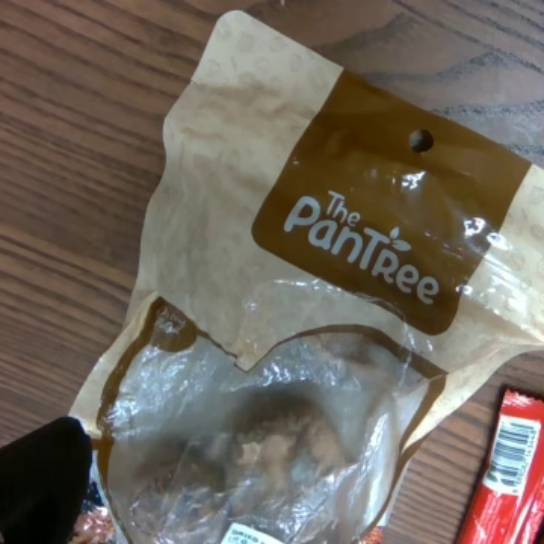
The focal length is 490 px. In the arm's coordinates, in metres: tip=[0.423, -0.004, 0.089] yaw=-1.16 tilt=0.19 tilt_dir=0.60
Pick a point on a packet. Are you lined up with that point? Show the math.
Packet: pixel (541, 428)
Where the gripper would land: (344, 323)
Gap right in the picture ~ 0.076 m
Gap up in the picture ~ -0.048 m
Picture right, in the arm's axes = (cos(yaw), sin(yaw)) = (cos(-1.16), sin(-1.16)) = (0.399, -0.917)
Picture up, in the arm's axes = (-sin(yaw), cos(yaw)) = (0.917, 0.399)
Move = gap right * picture right + gap up * picture up = 0.076 * (0.399, -0.917) + (-0.048) * (0.917, 0.399) = (-0.014, -0.089) m
Goal = tip + move = (0.423, -0.004) + (-0.014, -0.089) = (0.409, -0.093) m
Length of the move = sqrt((-0.014)**2 + (-0.089)**2) = 0.090 m
Lined up (within 0.02 m)? 0.090 >= 0.02, so no
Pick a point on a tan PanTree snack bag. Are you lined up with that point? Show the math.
Tan PanTree snack bag: pixel (374, 257)
Where the gripper would land: (344, 323)
Gap right in the picture ~ 0.010 m
Gap up in the picture ~ 0.022 m
Picture right, in the arm's axes = (cos(yaw), sin(yaw)) = (cos(-1.16), sin(-1.16)) = (0.399, -0.917)
Picture up, in the arm's axes = (-sin(yaw), cos(yaw)) = (0.917, 0.399)
Move = gap right * picture right + gap up * picture up = 0.010 * (0.399, -0.917) + 0.022 * (0.917, 0.399) = (0.024, 0.000) m
Goal = tip + move = (0.423, -0.004) + (0.024, 0.000) = (0.447, -0.004) m
Length of the move = sqrt(0.024**2 + 0.000**2) = 0.024 m
Lined up (within 0.02 m)? 0.024 >= 0.02, so no
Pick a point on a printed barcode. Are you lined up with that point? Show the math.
Printed barcode: pixel (514, 445)
Where the gripper would land: (344, 323)
Gap right in the picture ~ 0.066 m
Gap up in the picture ~ -0.056 m
Picture right, in the arm's axes = (cos(yaw), sin(yaw)) = (cos(-1.16), sin(-1.16)) = (0.399, -0.917)
Picture up, in the arm's axes = (-sin(yaw), cos(yaw)) = (0.917, 0.399)
Move = gap right * picture right + gap up * picture up = 0.066 * (0.399, -0.917) + (-0.056) * (0.917, 0.399) = (-0.025, -0.083) m
Goal = tip + move = (0.423, -0.004) + (-0.025, -0.083) = (0.398, -0.087) m
Length of the move = sqrt((-0.025)**2 + (-0.083)**2) = 0.087 m
Lined up (within 0.02 m)? 0.087 >= 0.02, so no
